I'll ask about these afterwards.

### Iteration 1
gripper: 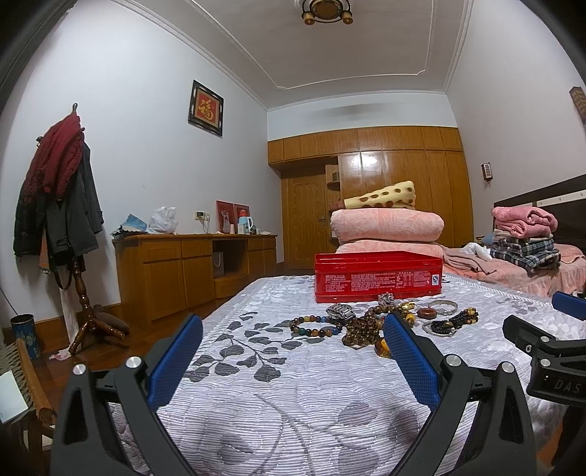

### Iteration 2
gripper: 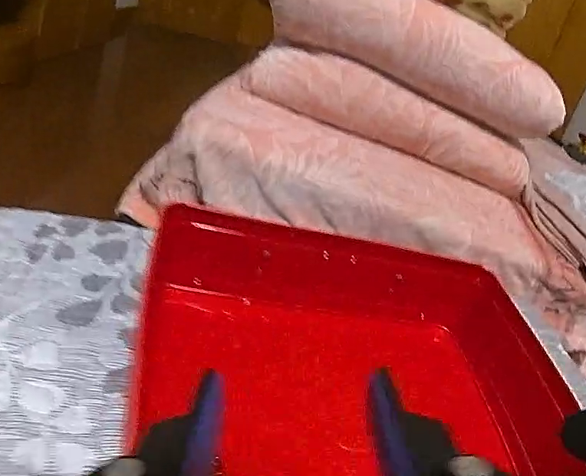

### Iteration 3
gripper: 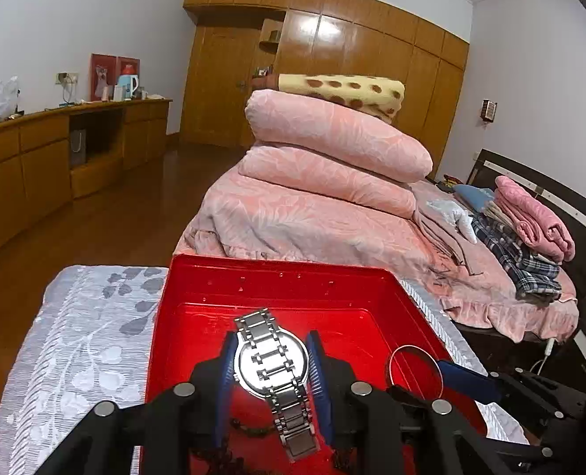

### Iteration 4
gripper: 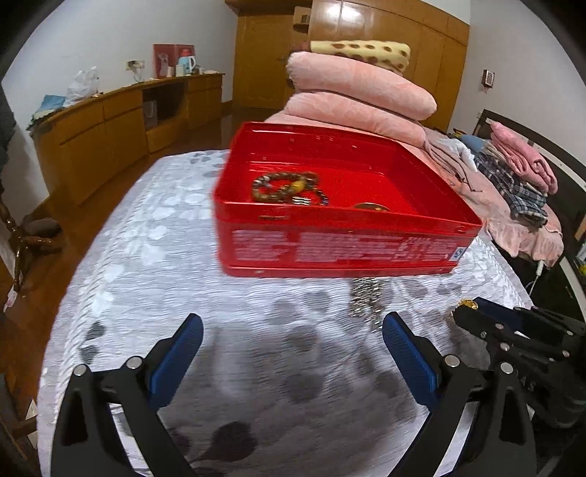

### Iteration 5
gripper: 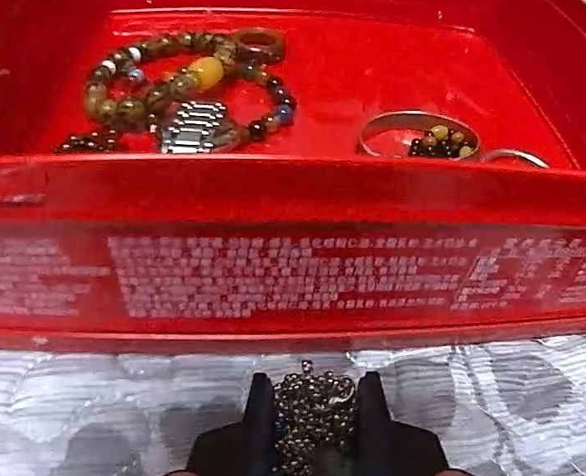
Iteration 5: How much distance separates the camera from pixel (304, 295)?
0.12 m
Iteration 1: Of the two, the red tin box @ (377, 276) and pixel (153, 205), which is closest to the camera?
The red tin box @ (377, 276)
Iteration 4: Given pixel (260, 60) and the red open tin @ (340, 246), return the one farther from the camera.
Pixel (260, 60)
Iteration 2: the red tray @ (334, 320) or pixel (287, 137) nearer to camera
The red tray @ (334, 320)
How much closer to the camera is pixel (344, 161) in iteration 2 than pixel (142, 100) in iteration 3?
0.96 m
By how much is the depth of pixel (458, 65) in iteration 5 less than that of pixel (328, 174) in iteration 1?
3.56 m
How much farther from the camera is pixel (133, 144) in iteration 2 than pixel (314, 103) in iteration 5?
1.35 m
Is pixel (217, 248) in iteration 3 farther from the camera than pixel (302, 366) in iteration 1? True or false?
True
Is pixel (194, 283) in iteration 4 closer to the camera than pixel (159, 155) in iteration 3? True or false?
True
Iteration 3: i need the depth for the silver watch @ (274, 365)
0.10 m
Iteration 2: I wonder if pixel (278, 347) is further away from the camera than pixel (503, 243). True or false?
False
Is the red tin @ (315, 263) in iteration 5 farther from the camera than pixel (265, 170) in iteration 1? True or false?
False
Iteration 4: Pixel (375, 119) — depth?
0.77 m
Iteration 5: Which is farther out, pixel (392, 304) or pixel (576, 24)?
Pixel (576, 24)
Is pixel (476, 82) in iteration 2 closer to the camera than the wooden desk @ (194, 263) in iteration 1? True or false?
True
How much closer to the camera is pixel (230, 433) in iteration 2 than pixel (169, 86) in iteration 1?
1.48 m
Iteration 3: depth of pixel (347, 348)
0.28 m
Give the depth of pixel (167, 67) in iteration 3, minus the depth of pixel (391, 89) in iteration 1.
-0.48 m
